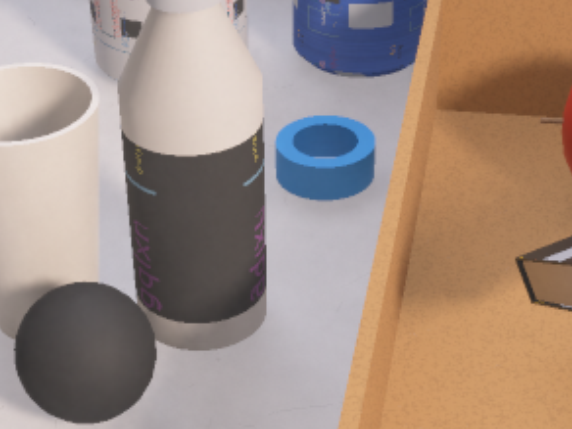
- Find the distance between the ball at 85,353 and pixel 257,10. Give it in cm. Number only.
= 38.3
- How much distance separates the camera from pixel 569,206, in cm? Number only.
= 68.2
- In terms of distance from the camera, does the ball at 85,353 exceed pixel 257,10?
= no
- the depth at the cup at 28,181, in cm? Number only.
= 54.8
